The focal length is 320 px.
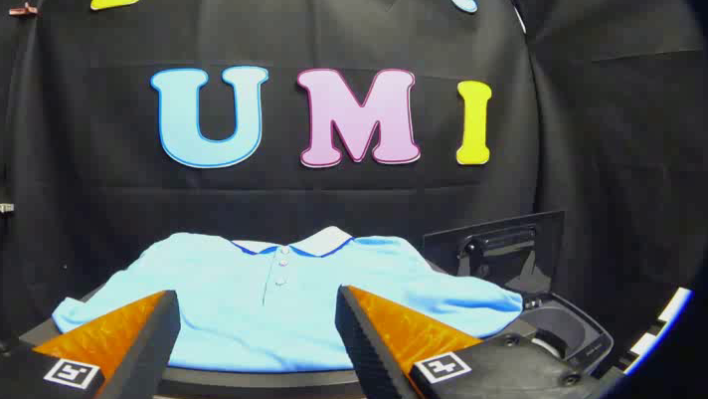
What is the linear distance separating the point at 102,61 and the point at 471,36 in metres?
1.23

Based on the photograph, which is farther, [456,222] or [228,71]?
[456,222]

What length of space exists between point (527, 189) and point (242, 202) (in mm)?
1067

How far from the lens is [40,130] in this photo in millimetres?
541

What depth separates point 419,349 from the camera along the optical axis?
0.10 m

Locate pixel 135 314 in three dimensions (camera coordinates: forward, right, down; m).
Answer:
(0.101, -0.083, 0.060)

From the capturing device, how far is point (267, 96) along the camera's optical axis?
0.80 metres

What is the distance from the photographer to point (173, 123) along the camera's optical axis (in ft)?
2.39

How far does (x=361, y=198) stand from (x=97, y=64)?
2.976 ft

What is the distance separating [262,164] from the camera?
0.84 m

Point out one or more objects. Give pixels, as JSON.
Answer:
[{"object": "light blue polo shirt", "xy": [269, 306]}]

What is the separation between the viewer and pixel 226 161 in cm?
80.1

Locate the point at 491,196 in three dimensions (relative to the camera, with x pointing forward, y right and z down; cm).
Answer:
(109.8, 51.3, 0.8)

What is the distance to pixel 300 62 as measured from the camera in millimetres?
809

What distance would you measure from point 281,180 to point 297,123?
0.18 m

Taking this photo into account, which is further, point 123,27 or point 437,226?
point 437,226

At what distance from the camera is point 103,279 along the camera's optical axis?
2.411ft
